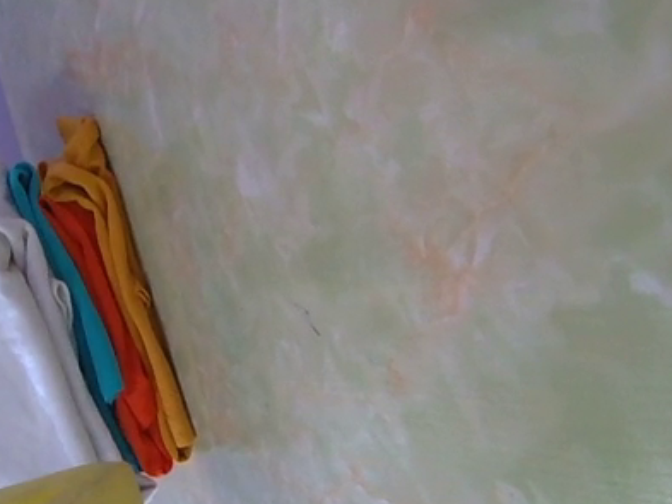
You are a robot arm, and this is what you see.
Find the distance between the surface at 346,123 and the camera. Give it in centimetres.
20.9 cm

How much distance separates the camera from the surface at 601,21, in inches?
4.9 in

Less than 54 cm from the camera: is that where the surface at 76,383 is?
Yes

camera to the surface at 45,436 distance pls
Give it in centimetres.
42.5 cm

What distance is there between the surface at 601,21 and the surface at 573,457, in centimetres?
10.6 cm

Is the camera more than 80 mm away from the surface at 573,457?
Yes

